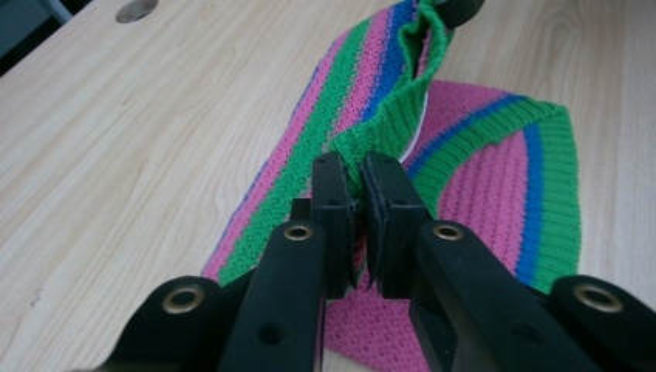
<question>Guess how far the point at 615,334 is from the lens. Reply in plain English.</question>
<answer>Judging by eye, the point at 615,334 is 5.2 cm from the camera.</answer>
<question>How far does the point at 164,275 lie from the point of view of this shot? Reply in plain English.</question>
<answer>The point at 164,275 is at a depth of 18.4 cm.</answer>
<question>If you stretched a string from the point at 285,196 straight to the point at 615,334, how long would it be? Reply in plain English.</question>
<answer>The point at 615,334 lies at a distance from the point at 285,196 of about 12.8 cm.</answer>
